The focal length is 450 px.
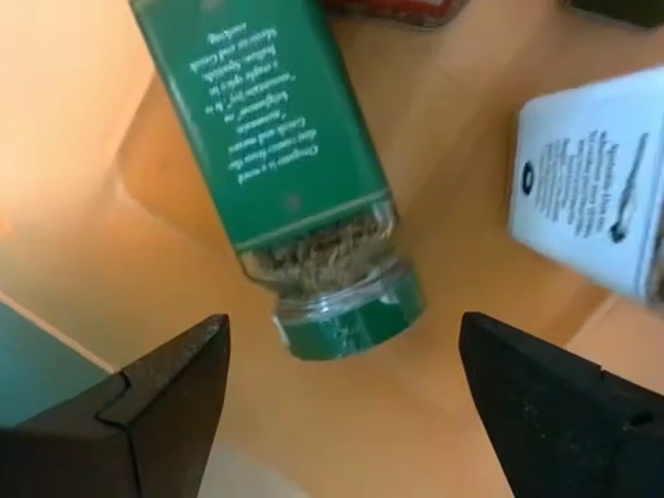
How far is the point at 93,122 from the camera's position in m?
0.146

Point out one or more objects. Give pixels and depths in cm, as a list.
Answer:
- green spice jar (273, 152): 11.0 cm

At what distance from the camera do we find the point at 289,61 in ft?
0.346

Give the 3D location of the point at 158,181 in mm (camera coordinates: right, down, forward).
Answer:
(-60, -23, 150)

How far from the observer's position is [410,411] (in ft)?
0.551

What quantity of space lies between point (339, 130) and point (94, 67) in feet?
0.299

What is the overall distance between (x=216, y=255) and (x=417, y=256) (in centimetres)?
7.0

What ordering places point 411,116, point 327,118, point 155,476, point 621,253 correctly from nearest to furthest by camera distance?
point 155,476 < point 621,253 < point 327,118 < point 411,116

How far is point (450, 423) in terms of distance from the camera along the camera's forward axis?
6.65 inches

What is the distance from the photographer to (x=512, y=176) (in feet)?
0.468

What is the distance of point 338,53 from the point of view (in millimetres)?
110

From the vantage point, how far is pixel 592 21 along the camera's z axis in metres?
0.137

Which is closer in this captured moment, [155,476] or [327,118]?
[155,476]

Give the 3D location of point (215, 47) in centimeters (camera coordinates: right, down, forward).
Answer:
(-2.8, -4.7, 10.4)

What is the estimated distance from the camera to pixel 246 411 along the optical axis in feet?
0.558

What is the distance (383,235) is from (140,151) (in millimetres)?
89

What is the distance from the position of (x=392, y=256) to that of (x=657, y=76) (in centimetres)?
6.6
